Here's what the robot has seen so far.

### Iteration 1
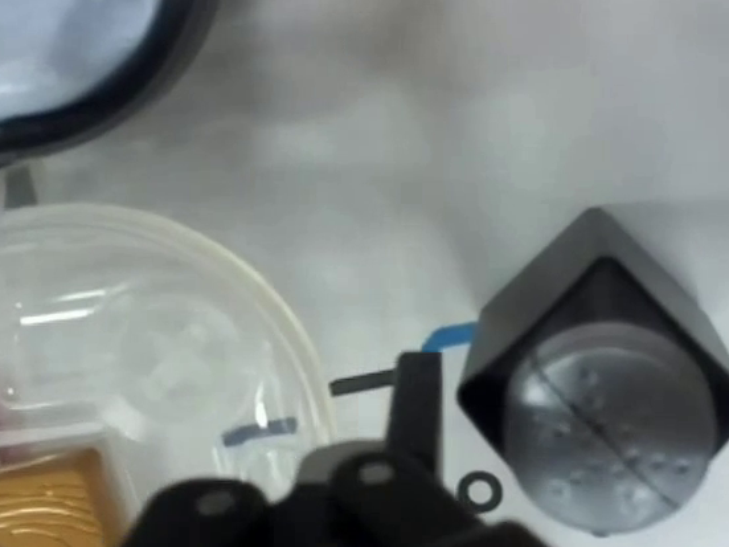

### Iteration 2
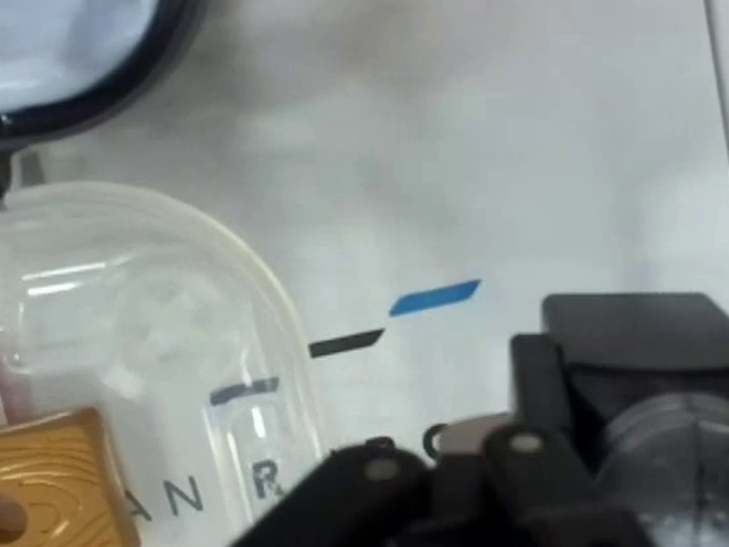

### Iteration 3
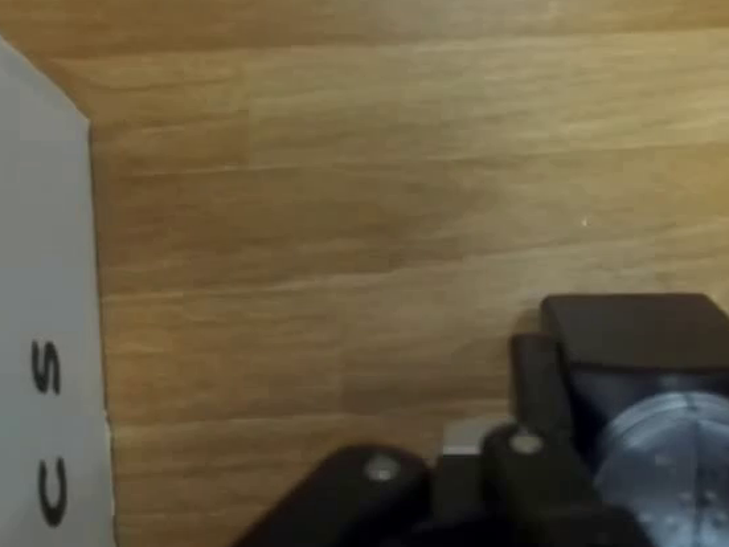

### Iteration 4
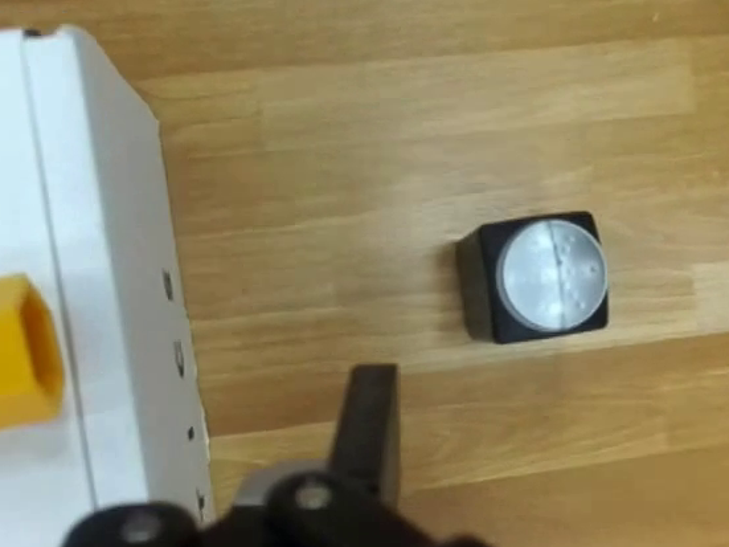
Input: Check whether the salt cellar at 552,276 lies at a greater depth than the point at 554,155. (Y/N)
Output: N.
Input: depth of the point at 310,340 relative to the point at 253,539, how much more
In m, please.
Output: About 0.208 metres.
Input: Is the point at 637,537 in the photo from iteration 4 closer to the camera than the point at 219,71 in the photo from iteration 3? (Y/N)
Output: N.
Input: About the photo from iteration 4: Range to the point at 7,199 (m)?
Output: About 0.213 metres.
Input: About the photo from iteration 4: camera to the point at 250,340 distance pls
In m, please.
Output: About 0.323 metres.
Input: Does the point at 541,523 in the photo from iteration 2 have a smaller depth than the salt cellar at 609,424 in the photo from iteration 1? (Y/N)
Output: Y.
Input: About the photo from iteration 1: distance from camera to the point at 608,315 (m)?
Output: About 0.137 metres.
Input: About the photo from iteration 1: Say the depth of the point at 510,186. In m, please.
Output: About 0.192 metres.
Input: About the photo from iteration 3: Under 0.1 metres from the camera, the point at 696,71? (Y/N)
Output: N.
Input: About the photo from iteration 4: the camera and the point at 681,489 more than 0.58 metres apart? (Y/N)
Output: N.
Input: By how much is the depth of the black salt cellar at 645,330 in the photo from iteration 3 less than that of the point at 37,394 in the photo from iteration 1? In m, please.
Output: 0.056 metres.
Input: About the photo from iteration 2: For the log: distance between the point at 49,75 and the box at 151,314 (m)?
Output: About 0.070 metres.
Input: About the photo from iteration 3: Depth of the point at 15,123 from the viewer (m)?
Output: About 0.175 metres.
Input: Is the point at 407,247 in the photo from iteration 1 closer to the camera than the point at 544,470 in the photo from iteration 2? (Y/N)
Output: N.
